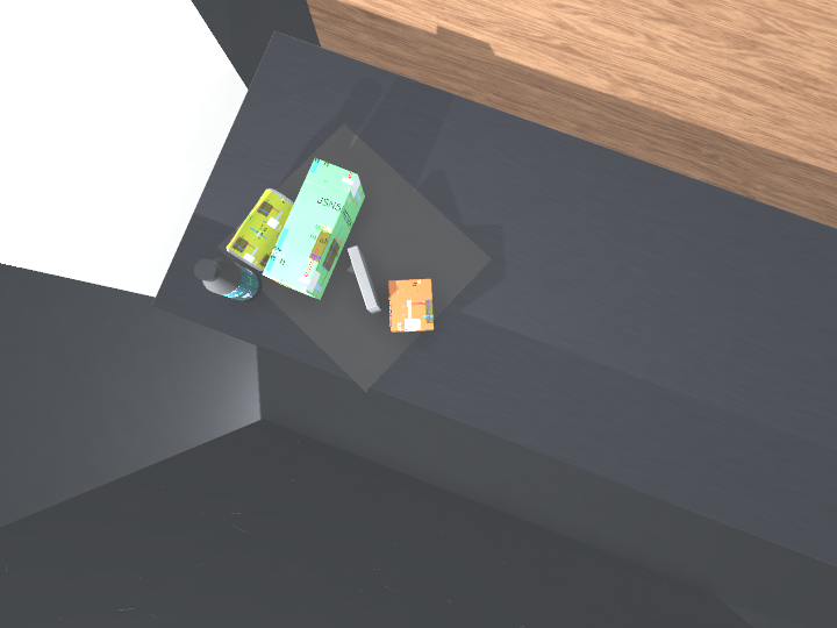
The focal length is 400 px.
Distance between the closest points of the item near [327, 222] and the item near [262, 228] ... 0.7 centimeters
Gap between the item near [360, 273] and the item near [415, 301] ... 1.7 centimeters
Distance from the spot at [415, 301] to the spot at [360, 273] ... 9.4 centimeters
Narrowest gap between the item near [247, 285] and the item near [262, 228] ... 0.8 centimeters
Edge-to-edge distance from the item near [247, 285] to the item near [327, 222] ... 3.4 centimeters
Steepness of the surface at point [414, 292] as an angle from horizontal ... 0 degrees
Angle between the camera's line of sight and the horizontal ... 84 degrees
